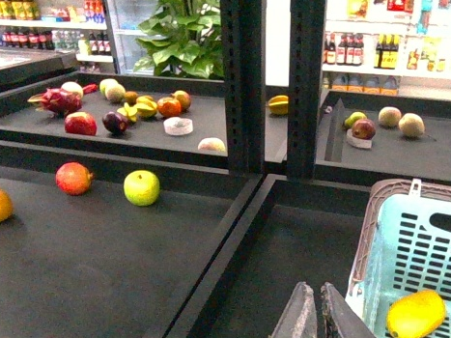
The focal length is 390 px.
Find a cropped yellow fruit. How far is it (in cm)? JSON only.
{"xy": [419, 312], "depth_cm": 57.0}
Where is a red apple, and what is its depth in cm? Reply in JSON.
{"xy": [78, 122], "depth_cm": 124.1}
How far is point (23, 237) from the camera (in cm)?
80.6
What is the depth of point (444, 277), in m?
0.63
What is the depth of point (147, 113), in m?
1.46
